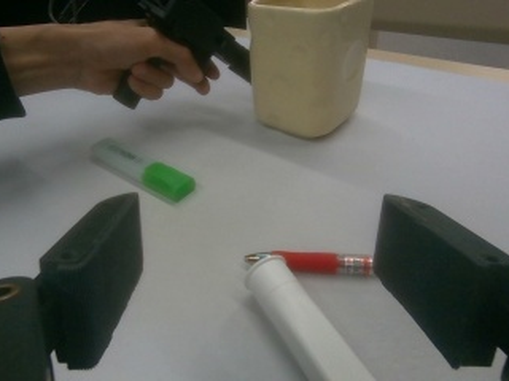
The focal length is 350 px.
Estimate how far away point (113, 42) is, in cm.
29.3
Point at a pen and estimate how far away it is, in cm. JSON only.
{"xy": [303, 261], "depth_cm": 20.4}
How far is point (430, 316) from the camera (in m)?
0.080
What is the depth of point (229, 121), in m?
0.361
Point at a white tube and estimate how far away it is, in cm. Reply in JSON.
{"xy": [330, 361], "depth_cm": 15.0}
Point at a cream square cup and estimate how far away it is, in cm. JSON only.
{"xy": [307, 32], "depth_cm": 25.7}
